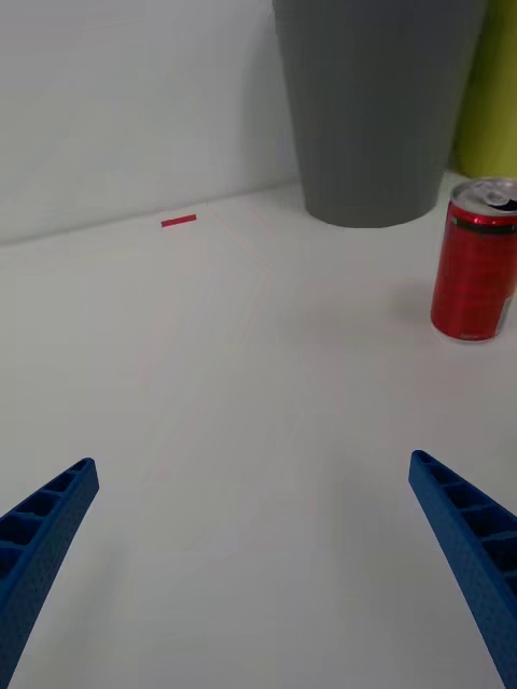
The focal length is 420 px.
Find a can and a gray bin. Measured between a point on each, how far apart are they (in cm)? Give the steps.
Can: pixel (474, 265), depth: about 26.6 cm
Gray bin: pixel (373, 108), depth: about 37.4 cm
Offset in the image plane: about 16.5 cm
Depth offset = 37.4 - 26.6 = 10.8 cm
Total distance = sqrt(offset in the image plane^2 + depth offset^2) = sqrt(16.5^2 + 10.8^2) = 19.7 cm
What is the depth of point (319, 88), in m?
0.381
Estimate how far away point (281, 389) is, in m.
0.292
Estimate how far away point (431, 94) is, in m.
0.369
